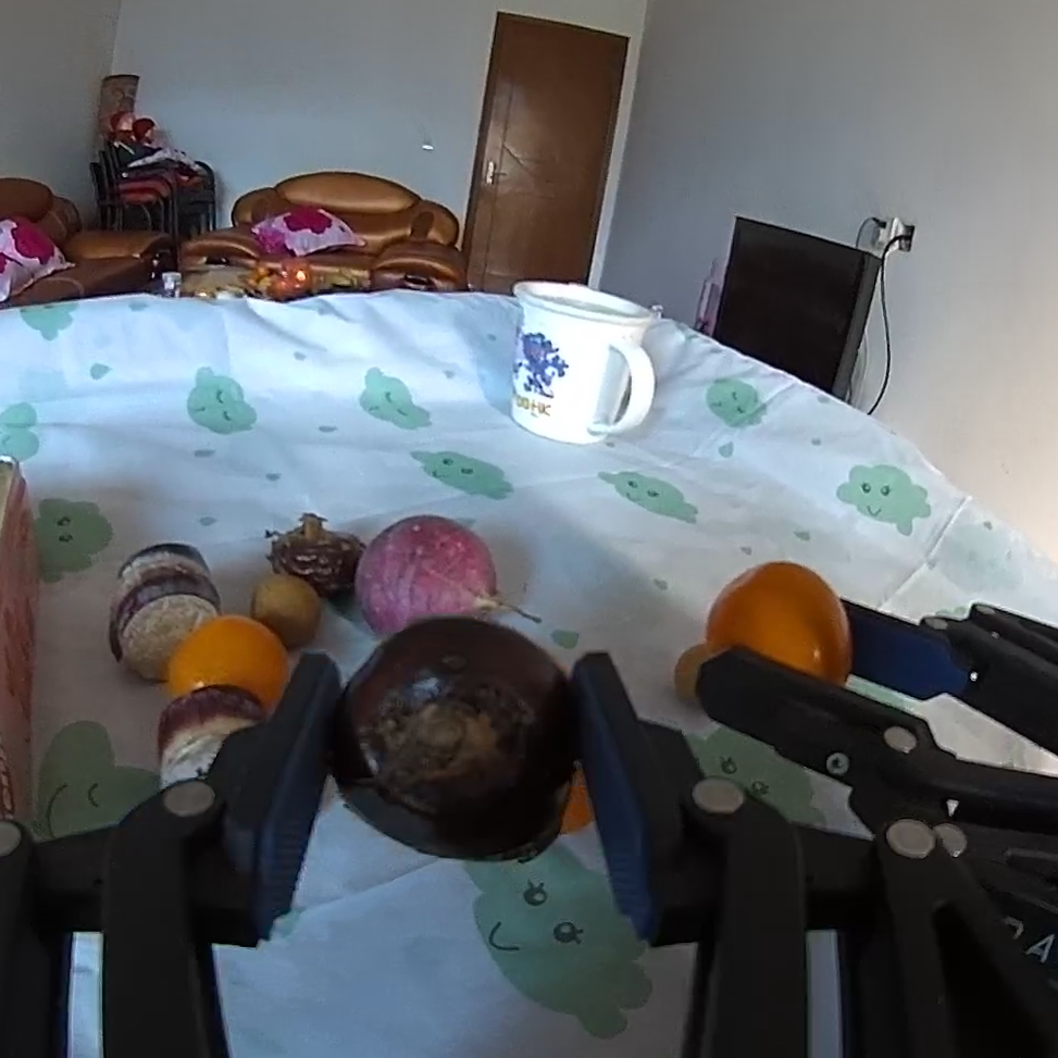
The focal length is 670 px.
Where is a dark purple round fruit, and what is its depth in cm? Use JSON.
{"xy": [458, 719], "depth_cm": 10.2}
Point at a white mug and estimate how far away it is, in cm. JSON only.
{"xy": [579, 340], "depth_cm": 42.0}
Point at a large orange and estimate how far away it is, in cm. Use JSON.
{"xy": [778, 611], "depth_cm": 13.6}
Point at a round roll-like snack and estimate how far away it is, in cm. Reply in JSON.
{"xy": [167, 596], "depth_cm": 20.1}
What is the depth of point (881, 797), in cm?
9.5
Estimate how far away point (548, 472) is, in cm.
40.8
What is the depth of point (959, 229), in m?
1.10
